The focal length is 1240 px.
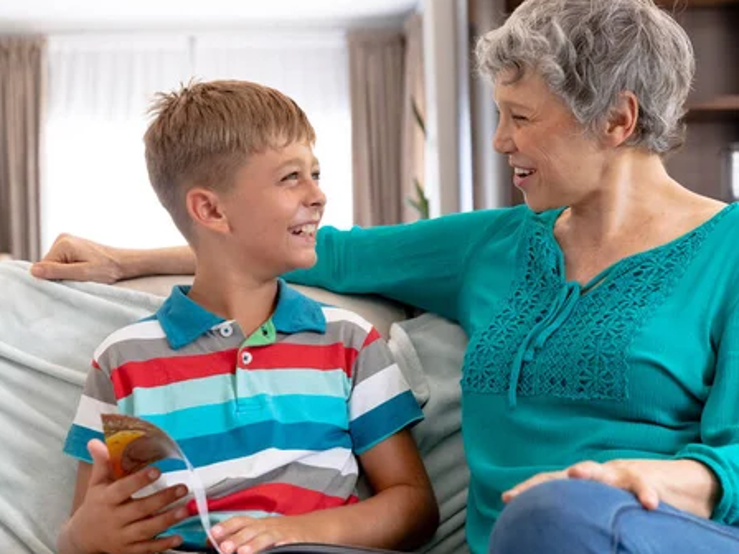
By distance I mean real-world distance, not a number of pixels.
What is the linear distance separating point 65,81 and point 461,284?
826 cm

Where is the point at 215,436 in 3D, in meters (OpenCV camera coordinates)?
(-0.18, 0.19, 1.46)

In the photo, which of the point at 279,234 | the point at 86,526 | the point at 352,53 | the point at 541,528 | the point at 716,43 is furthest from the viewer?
the point at 352,53

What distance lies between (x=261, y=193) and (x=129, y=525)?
463mm

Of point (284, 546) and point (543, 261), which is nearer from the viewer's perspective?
point (284, 546)

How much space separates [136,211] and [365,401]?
8.14 metres

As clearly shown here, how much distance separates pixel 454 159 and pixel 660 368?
97.5 inches

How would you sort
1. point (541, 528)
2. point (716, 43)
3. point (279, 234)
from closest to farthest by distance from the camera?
point (541, 528) < point (279, 234) < point (716, 43)

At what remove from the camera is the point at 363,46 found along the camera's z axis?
9313mm

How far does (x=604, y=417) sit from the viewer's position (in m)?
1.38

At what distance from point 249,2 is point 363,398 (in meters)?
7.45

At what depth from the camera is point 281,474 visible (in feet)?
4.80

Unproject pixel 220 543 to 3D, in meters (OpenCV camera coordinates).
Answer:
(-0.15, 0.27, 1.25)

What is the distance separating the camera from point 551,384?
1.40 m

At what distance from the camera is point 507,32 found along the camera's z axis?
1.50 meters

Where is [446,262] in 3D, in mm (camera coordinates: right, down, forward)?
(104, -19, 1676)

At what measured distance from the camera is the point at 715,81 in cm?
388

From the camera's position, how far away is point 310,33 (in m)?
9.32

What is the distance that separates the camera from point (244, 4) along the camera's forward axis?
867cm

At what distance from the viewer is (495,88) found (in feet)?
5.08

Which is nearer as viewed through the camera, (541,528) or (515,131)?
(541,528)

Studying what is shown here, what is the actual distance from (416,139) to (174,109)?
24.8ft

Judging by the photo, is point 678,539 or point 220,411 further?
point 220,411
